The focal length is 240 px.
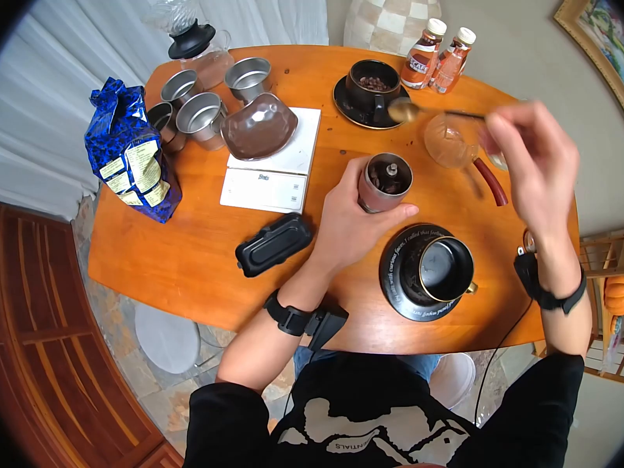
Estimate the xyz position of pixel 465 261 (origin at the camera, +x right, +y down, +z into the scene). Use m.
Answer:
(0.218, 0.039, 0.289)

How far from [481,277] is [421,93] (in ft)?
1.221

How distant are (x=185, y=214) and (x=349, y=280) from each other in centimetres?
29.6

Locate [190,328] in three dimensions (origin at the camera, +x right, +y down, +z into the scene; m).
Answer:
(-0.365, 0.282, 0.609)

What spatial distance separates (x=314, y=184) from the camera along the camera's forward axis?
370 mm

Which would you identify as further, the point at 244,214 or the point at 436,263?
the point at 244,214

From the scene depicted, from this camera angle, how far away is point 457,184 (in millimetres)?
355

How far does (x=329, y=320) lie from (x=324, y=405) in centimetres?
14.9

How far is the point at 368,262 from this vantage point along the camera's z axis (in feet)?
1.138

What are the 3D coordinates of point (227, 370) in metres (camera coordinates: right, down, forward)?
(-0.116, 0.184, 0.271)

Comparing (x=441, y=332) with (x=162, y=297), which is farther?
(x=162, y=297)

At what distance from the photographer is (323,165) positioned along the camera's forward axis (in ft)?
1.223

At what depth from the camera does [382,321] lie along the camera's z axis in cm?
33.3

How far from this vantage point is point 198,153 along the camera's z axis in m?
0.391

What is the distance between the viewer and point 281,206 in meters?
0.345

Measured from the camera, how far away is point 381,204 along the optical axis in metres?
0.253

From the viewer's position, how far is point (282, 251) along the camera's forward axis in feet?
1.128

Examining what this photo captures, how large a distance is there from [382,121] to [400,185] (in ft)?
0.606

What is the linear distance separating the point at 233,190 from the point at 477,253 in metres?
0.414

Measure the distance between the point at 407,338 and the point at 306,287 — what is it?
19.4cm
